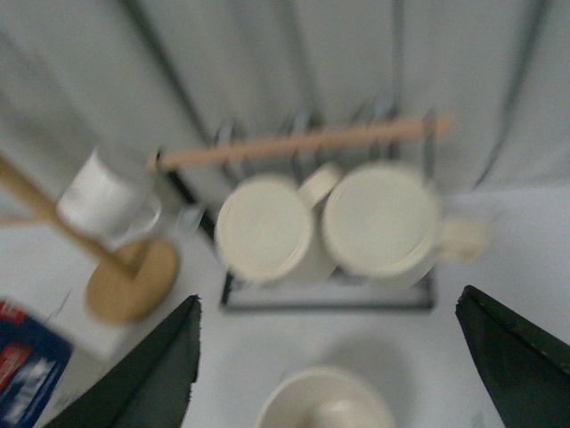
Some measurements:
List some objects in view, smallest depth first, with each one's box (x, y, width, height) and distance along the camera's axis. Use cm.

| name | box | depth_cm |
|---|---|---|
| white mug | [322, 162, 166, 125] | 21.3 |
| white mug | [215, 164, 126, 120] | 23.1 |
| gray curtain | [0, 0, 570, 195] | 30.5 |
| white mug | [56, 144, 106, 95] | 31.1 |

